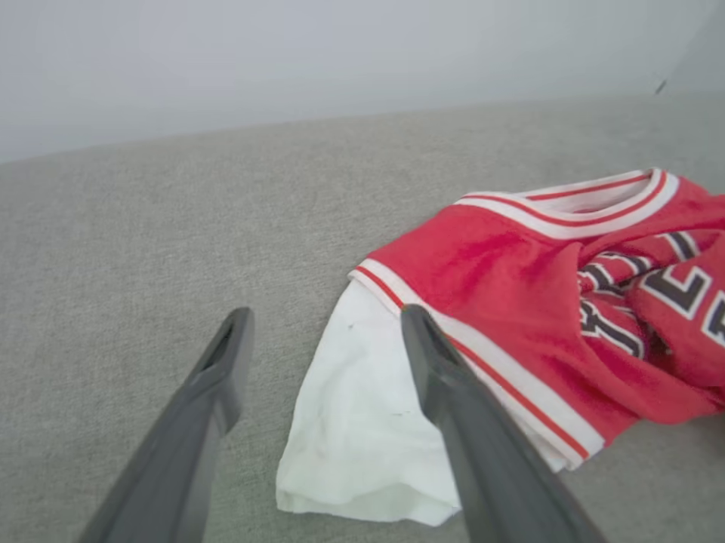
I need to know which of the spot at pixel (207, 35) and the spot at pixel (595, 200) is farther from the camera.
spot at pixel (207, 35)
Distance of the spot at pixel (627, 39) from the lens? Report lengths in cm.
53.7
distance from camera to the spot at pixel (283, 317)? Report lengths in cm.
21.5
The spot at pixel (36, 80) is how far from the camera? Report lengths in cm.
33.0
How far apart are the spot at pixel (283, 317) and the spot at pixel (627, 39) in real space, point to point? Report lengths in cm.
64.4
